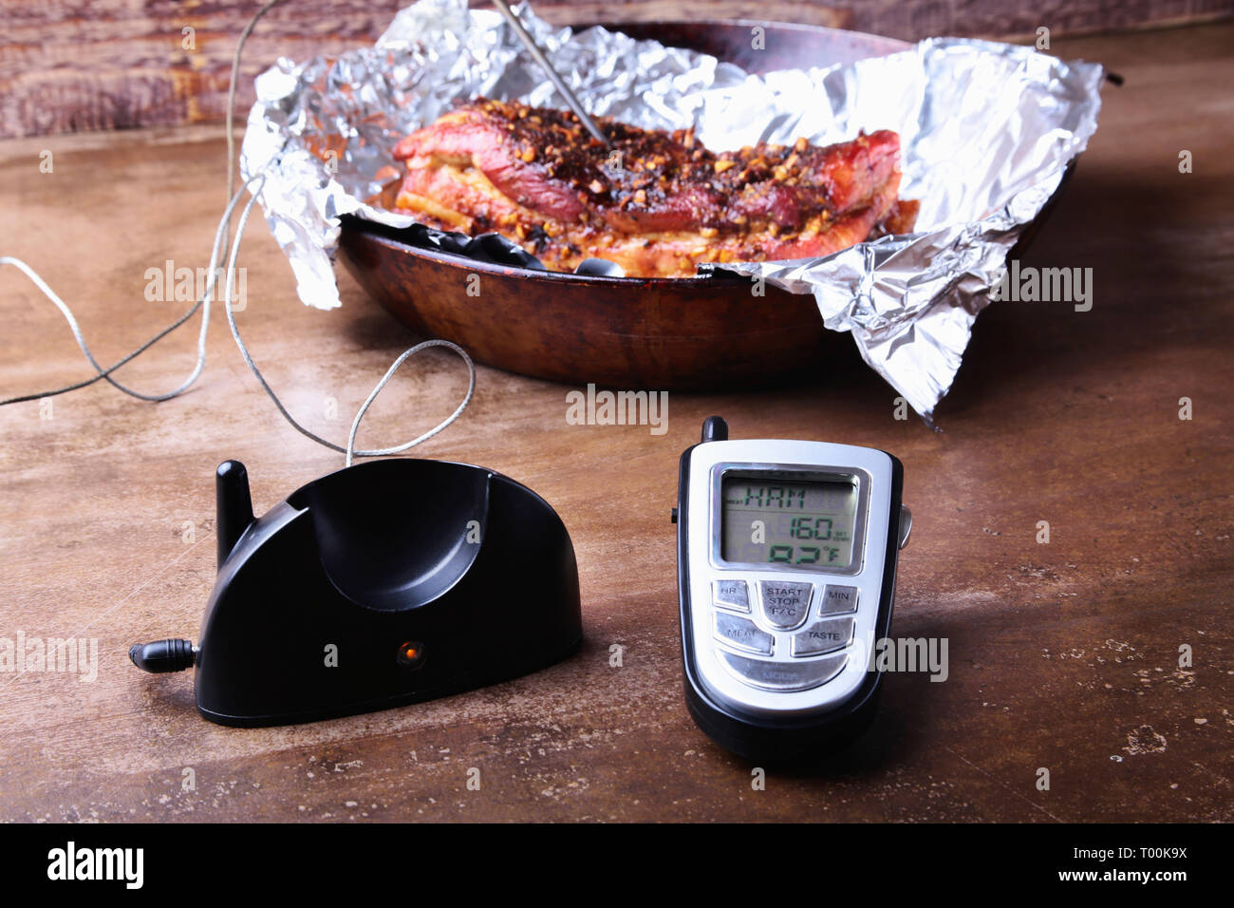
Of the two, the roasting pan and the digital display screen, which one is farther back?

It would be the roasting pan.

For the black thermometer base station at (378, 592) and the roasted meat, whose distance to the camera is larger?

The roasted meat is the farther one.

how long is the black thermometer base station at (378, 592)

Looks like 5.1 in.

